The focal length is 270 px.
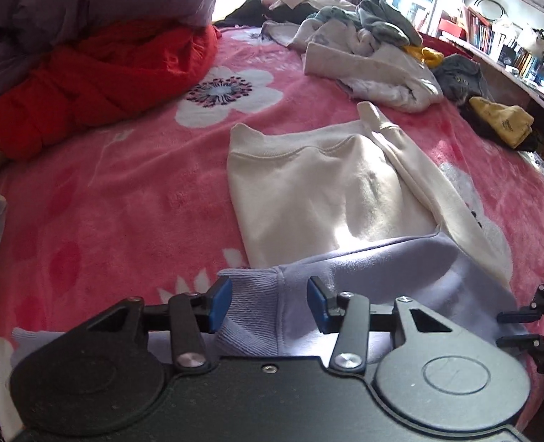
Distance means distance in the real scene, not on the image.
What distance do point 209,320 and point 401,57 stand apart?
63.6 centimetres

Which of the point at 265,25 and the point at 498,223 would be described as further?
the point at 265,25

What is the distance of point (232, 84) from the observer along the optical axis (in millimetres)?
426

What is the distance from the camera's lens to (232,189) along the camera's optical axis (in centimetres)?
24.5

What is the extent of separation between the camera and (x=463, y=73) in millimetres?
510

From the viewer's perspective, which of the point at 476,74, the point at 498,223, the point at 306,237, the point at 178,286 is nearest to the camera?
the point at 178,286

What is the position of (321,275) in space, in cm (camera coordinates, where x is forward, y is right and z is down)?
(18.7, 3.6, 3.9)

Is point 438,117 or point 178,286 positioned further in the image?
point 438,117

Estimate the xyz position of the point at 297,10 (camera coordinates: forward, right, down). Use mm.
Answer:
(719, 92, -748)

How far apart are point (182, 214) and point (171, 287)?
0.072m

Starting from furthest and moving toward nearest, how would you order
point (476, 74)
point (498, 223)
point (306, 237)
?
point (476, 74), point (498, 223), point (306, 237)

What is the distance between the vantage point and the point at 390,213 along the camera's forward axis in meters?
0.243

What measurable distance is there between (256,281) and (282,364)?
0.117m

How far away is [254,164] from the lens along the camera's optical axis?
0.261 m

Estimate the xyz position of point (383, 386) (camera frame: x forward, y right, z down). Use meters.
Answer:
(0.047, 0.025, 0.037)

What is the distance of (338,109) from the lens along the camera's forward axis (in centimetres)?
37.6

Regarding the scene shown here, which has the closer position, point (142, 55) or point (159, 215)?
point (159, 215)

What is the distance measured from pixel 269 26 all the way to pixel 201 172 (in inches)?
25.78

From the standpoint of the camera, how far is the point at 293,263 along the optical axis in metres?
0.189

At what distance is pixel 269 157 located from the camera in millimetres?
268

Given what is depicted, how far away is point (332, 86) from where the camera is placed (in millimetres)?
429

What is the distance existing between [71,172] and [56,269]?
136 millimetres

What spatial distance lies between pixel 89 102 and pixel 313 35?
20.19 inches
